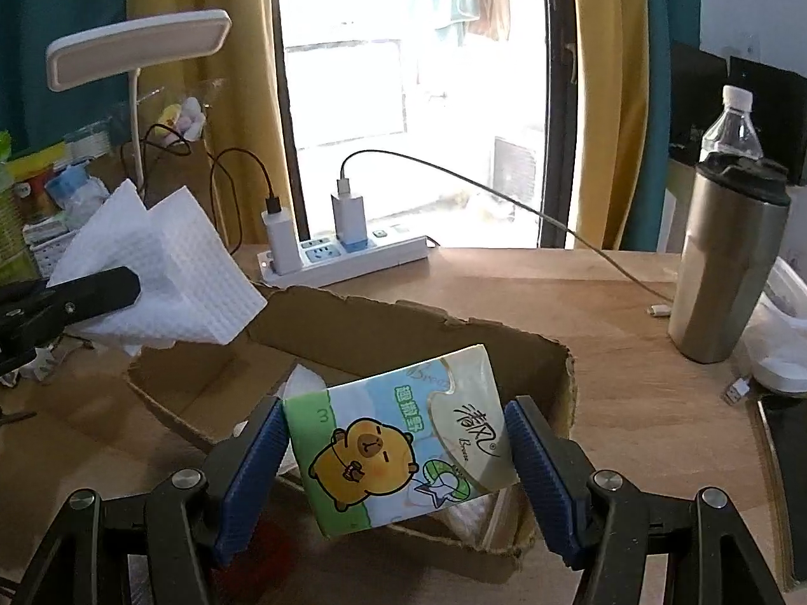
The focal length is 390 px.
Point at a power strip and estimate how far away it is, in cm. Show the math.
Position in the image: (329, 261)
Opposite edges: (262, 276), (423, 236)
Size in pixels = sqrt((423 - 262)^2 + (276 - 236)^2) = 166 px
Actual size: about 18.5 cm
Distance from the camera = focal length * actual size / size in pixels = 390 * 18.5 / 166 = 43.5 cm
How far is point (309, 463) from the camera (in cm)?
10.4
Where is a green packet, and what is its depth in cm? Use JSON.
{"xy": [400, 445], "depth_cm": 10.6}
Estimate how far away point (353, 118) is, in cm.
178.3
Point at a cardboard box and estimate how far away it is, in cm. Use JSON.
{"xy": [198, 387], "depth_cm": 28.0}
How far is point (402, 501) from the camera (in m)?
0.102
